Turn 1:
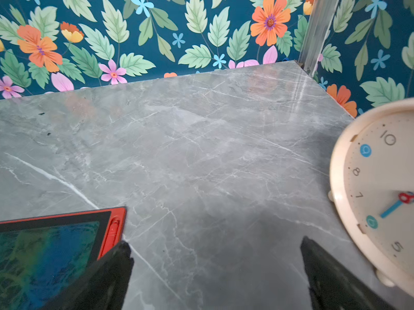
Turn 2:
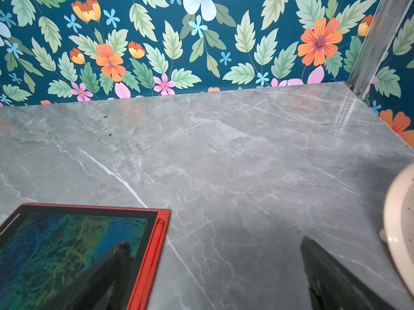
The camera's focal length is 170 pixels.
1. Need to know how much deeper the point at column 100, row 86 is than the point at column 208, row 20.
Something like 9.2 cm.
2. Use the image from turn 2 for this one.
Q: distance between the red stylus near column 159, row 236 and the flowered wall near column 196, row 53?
Roughly 36.5 cm in a straight line.
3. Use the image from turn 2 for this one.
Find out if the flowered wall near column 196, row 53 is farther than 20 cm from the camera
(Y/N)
Y.
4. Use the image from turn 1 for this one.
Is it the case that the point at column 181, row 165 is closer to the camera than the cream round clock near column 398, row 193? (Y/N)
N.
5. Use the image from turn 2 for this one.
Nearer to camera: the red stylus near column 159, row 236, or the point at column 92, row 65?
the red stylus near column 159, row 236
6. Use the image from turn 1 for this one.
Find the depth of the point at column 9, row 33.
Around 32.8 cm.
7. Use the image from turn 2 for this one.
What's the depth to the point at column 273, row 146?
It's roughly 28.8 cm from the lens.
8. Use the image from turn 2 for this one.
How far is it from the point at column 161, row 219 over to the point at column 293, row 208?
Around 16.3 cm, point to point.
